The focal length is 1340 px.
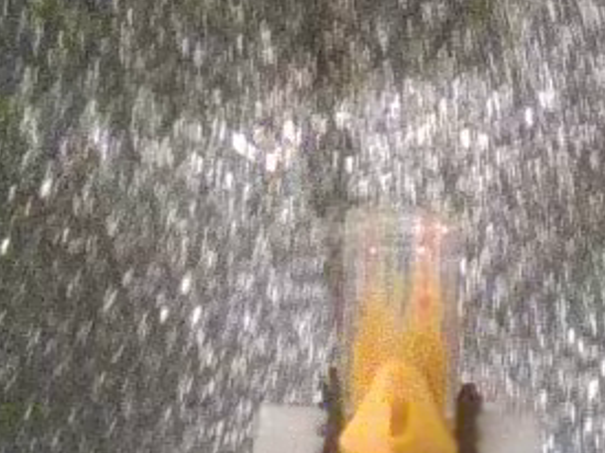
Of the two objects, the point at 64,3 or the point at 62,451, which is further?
the point at 62,451

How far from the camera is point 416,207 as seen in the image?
302mm

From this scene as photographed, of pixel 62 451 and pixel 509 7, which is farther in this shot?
pixel 62 451

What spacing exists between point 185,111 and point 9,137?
1.50 inches

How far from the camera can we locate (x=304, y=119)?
29.6 cm

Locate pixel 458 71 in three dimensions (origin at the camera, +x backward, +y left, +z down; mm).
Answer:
(-292, -34, -34)

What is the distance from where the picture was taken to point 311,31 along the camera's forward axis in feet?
0.951

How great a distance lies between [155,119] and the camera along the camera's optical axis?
296 millimetres

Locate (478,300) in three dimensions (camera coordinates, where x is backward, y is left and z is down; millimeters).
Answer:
(-309, -41, 17)

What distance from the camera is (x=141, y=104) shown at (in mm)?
295

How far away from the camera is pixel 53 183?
11.81 inches

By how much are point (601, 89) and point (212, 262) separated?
0.096 m

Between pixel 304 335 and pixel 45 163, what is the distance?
7.0 centimetres

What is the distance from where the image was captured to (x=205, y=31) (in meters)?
0.290

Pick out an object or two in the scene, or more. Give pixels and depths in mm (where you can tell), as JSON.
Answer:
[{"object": "shiny black mat", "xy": [23, 69], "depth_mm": 292}, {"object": "little clear plug", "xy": [399, 267]}, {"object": "cable", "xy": [394, 423]}]

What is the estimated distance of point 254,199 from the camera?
0.989 feet

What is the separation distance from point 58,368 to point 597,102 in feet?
0.446
